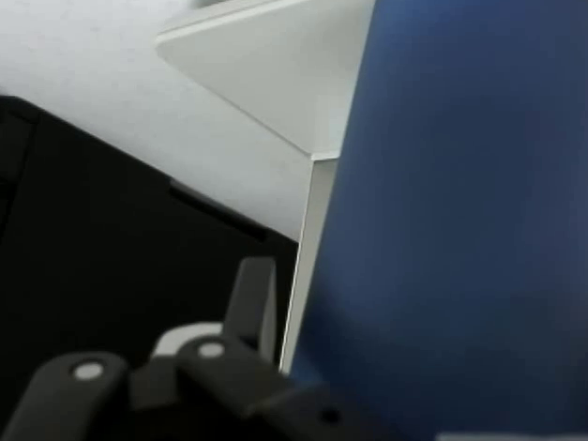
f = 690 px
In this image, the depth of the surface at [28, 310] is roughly 35 centimeters.
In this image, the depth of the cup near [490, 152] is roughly 14 centimeters.
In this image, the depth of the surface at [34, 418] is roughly 10 centimeters.
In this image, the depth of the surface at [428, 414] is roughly 12 centimeters.
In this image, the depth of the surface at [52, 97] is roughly 34 centimeters.
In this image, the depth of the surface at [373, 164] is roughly 15 centimeters.
